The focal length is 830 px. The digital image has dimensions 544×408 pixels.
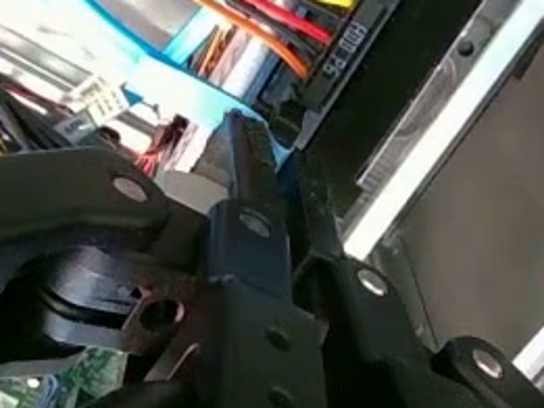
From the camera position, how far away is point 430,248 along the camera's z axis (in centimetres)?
30.1

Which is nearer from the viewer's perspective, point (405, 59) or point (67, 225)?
point (67, 225)

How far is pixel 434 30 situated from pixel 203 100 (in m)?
0.047

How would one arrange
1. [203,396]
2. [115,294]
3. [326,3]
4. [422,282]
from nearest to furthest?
[203,396] → [115,294] → [326,3] → [422,282]

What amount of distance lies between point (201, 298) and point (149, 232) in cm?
1.3

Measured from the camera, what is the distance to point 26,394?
36.1 cm

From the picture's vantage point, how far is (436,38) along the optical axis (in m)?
0.160

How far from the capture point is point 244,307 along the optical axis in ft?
0.312

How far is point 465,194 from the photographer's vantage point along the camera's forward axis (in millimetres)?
294

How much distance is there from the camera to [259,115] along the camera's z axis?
6.56 inches

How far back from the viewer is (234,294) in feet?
0.317

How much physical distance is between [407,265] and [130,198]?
8.34 inches

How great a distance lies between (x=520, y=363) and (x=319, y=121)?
6.4 centimetres

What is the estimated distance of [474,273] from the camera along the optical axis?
0.258 m

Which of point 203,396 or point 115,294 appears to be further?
point 115,294

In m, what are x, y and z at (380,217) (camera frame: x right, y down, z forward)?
(0.022, 0.003, 0.173)

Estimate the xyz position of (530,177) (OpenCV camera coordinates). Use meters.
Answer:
(0.077, -0.008, 0.254)

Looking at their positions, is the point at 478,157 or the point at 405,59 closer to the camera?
the point at 405,59

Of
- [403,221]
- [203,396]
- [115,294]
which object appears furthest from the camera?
[403,221]

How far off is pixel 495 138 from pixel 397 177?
0.450ft

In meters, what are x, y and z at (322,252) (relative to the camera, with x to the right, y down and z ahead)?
(0.007, 0.007, 0.126)

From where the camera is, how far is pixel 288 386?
0.086 metres

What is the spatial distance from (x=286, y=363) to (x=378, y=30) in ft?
0.277
